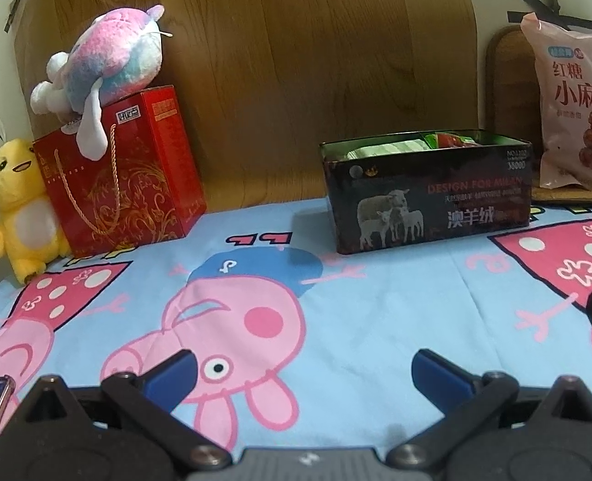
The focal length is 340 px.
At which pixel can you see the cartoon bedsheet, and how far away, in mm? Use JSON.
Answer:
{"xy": [393, 289], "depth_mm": 243}

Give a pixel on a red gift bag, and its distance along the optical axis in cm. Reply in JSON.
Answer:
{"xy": [121, 172], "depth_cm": 38.9}

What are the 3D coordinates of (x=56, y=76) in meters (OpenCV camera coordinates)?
(-0.346, -0.247, 0.362)

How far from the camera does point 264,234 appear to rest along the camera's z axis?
37.5 cm

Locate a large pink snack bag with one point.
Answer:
[586, 105]

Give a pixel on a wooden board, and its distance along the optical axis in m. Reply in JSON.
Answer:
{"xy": [301, 58], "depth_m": 0.399}

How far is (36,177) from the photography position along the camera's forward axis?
38.9 centimetres

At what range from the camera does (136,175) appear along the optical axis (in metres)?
0.39

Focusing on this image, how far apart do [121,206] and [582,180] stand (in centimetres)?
61.3

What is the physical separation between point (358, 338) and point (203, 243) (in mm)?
241

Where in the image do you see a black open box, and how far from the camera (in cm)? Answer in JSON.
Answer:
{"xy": [427, 191], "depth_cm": 27.5}

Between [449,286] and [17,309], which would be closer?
[449,286]

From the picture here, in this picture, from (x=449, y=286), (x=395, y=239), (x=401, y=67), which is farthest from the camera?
(x=401, y=67)

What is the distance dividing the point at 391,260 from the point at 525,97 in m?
0.34

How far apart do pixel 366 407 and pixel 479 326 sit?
0.09 metres

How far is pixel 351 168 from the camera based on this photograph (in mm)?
270

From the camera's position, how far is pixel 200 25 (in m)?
0.39

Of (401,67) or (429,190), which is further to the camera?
(401,67)

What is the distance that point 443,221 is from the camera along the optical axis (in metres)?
0.29

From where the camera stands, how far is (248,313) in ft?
0.81

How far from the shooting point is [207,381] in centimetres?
19.4

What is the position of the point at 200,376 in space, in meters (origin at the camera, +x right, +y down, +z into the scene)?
(-0.061, 0.085, 0.199)

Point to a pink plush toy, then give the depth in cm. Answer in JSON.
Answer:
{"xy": [108, 67], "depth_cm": 30.8}
